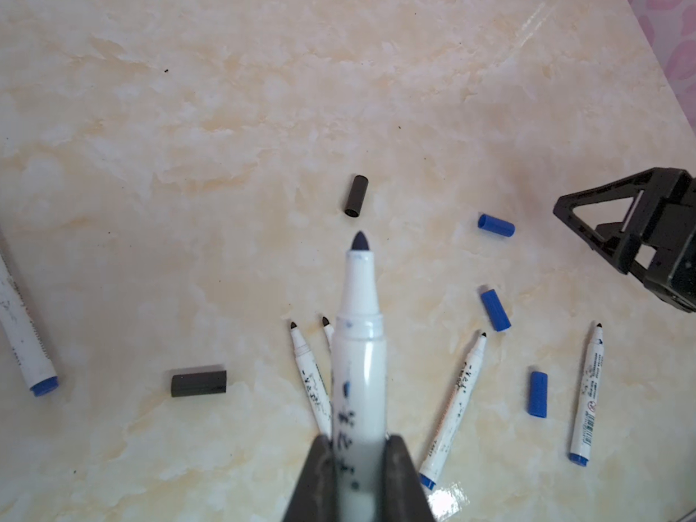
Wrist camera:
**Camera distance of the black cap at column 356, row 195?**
328 millimeters.

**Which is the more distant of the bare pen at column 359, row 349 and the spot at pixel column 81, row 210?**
The spot at pixel column 81, row 210.

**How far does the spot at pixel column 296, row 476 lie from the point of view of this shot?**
268 millimeters.

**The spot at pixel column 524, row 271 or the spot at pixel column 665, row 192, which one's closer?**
The spot at pixel column 665, row 192.

